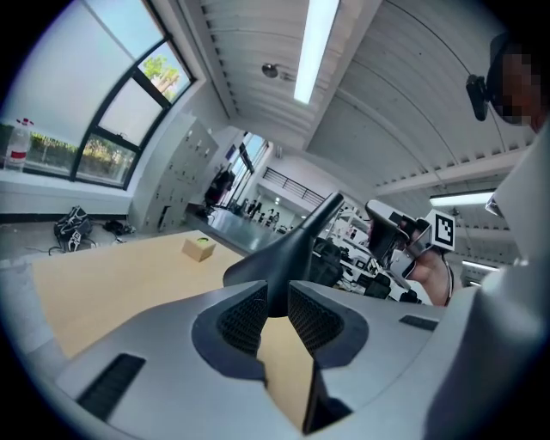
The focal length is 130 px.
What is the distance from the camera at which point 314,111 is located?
5.222 ft

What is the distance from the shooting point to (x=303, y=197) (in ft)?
14.762

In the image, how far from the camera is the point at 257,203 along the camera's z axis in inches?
186.83

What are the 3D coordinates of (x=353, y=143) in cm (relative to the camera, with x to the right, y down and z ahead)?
(131.4, -125.6, 180.4)

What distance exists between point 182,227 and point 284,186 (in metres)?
3.400

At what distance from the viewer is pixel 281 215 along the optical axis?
472.3cm

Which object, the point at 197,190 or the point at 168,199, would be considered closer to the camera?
the point at 168,199

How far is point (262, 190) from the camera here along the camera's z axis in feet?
15.411

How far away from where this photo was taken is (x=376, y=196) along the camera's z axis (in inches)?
103.56

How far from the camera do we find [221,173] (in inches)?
109.69

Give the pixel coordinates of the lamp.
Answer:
[284,249]

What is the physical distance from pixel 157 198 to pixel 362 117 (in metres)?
3.005

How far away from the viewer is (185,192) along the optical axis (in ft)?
6.515

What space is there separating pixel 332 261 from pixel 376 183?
2480 mm

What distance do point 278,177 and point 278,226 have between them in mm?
1783

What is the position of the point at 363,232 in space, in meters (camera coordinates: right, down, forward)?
(1.920, 0.300, 2.481)

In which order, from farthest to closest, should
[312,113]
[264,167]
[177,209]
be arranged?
[264,167], [177,209], [312,113]

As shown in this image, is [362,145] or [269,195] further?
[269,195]
